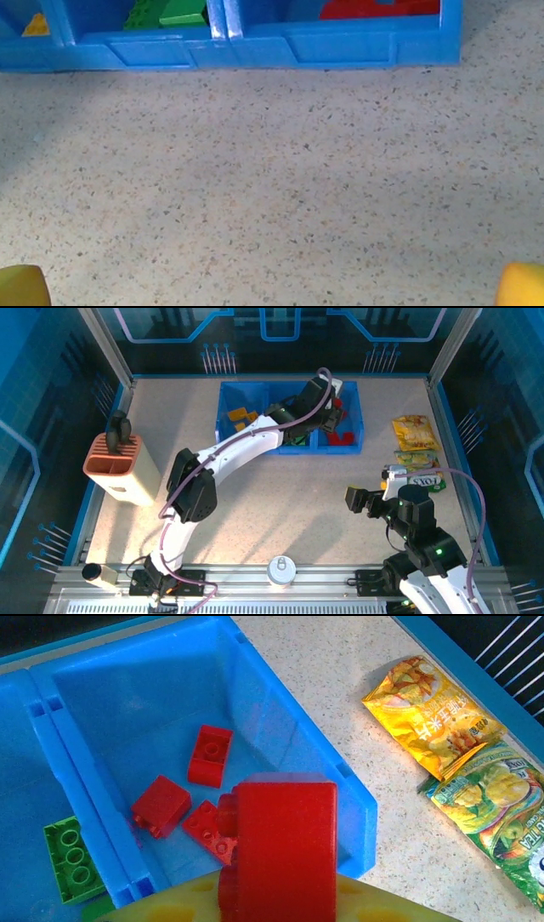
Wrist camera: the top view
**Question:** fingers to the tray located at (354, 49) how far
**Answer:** That's about 23.3 cm.

